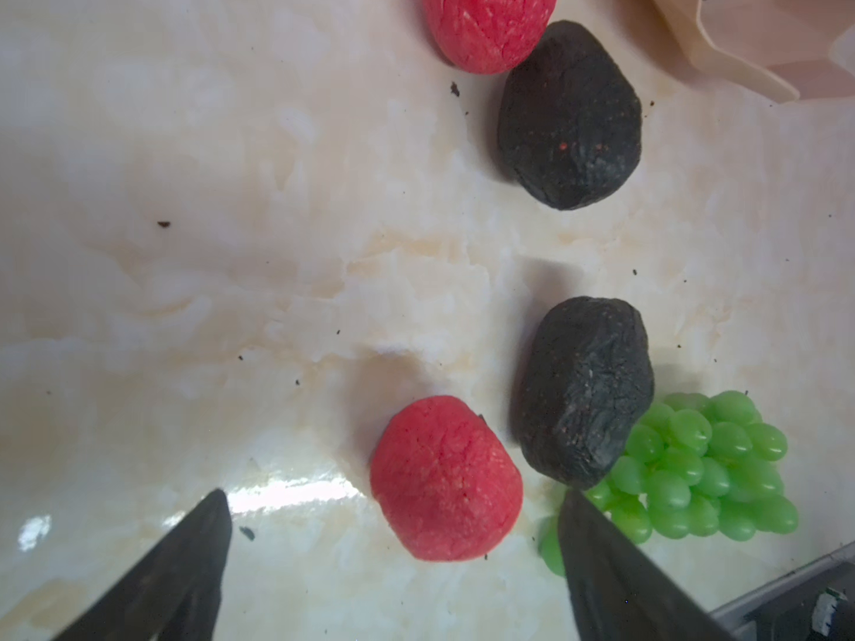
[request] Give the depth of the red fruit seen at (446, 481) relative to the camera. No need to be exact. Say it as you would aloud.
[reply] thirteen centimetres
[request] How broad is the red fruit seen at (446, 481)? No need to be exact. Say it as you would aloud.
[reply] five centimetres
